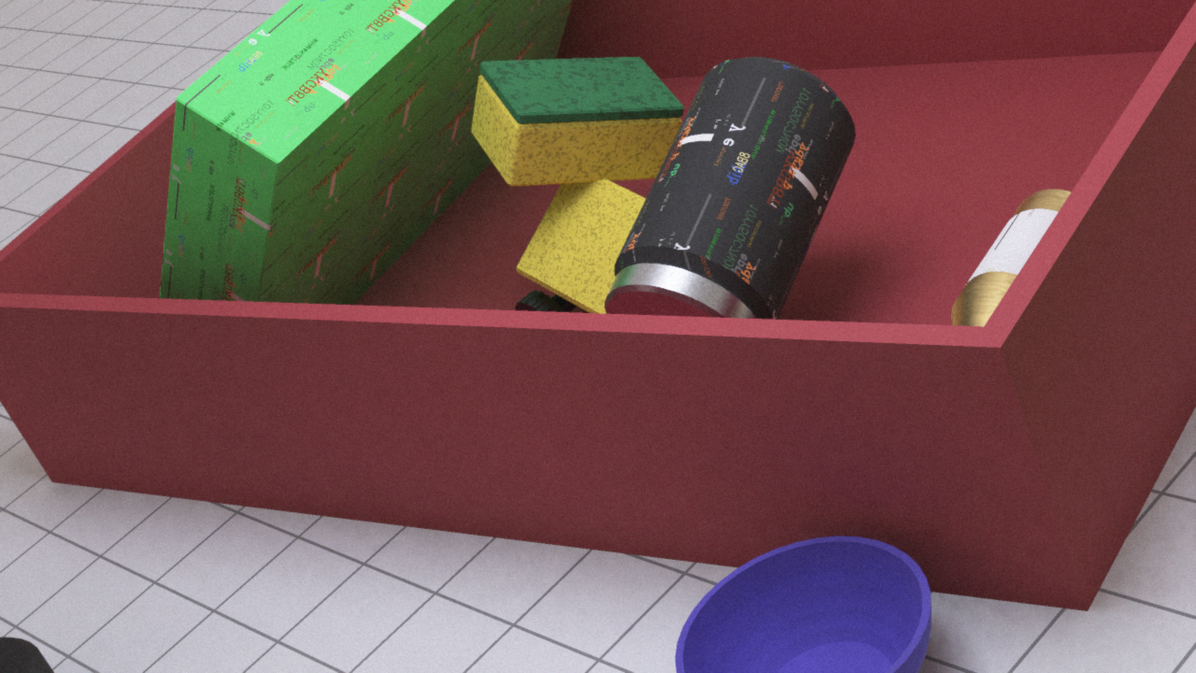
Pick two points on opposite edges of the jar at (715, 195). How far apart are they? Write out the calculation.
Physical size ≈ 7.2 cm
Edges: (658, 171), (812, 237)
Size in the image = √((812 − 658)² + (237 − 171)²) = 168 px
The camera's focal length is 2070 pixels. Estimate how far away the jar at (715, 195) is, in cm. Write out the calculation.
Depth = focal length × physical size / size in the image = 2070 × 7.2 / 168 = 88.7 cm
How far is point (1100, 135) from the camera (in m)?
1.005
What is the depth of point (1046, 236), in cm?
73.0
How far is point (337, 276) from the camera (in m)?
1.097
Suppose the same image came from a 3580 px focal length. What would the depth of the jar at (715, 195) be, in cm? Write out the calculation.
Depth = focal length × physical size / size in the image = 3580 × 7.2 / 168 = 153.4 cm
